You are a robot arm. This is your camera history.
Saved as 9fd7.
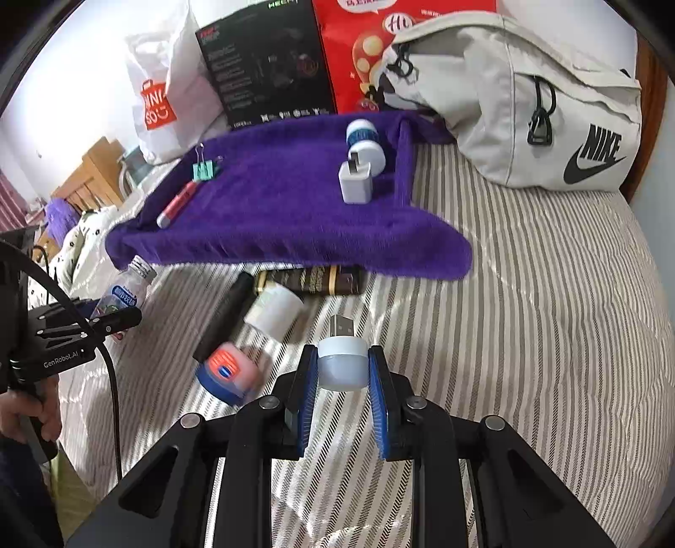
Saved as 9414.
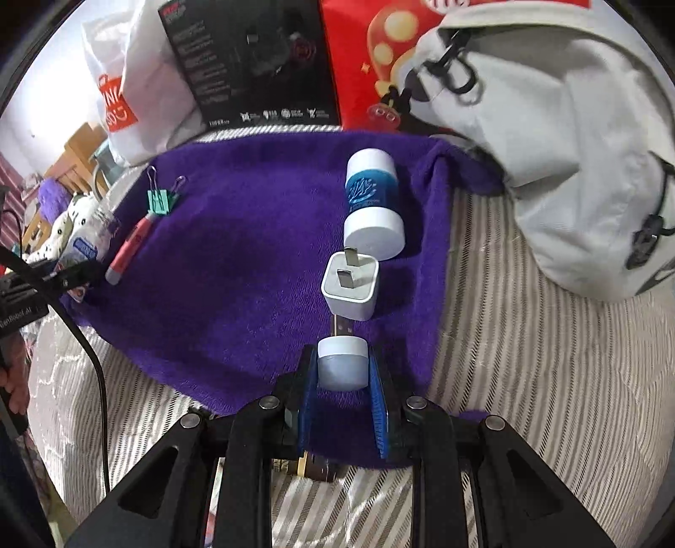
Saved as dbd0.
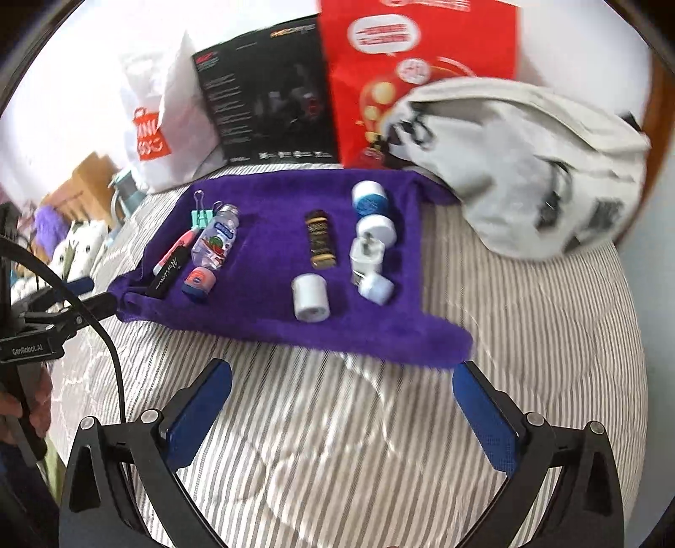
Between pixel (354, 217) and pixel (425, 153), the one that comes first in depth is pixel (425, 153).
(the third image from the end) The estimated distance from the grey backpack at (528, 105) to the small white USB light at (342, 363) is 24.8 cm.
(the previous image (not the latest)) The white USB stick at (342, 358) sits 10.7 cm from the camera.
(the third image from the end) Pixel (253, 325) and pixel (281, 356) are 3.1 cm apart.
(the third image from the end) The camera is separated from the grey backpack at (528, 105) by 13.8 cm.
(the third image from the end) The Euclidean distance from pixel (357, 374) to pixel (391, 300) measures 7.7 cm.
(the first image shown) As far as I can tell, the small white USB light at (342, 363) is 11.0 cm from the camera.
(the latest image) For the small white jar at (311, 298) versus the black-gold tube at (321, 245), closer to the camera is the small white jar.
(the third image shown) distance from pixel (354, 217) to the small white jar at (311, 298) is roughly 12.8 cm
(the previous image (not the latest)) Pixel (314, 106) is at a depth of 24.0 cm.
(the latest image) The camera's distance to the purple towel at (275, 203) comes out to 32.5 cm.
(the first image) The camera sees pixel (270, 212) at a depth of 24.2 cm.
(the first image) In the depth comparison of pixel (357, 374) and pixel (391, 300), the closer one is pixel (357, 374).
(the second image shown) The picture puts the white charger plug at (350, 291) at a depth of 12.8 cm.
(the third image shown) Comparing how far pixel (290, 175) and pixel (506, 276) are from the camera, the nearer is pixel (506, 276).
